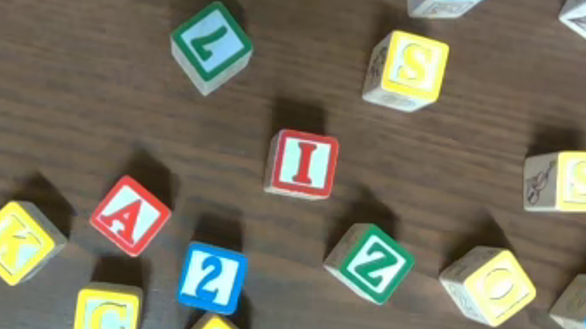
[INFO] the green-faced cube at <210, 44> real width: 3 cm
[INFO] camera-to-green-faced cube at <210, 44> distance: 27 cm
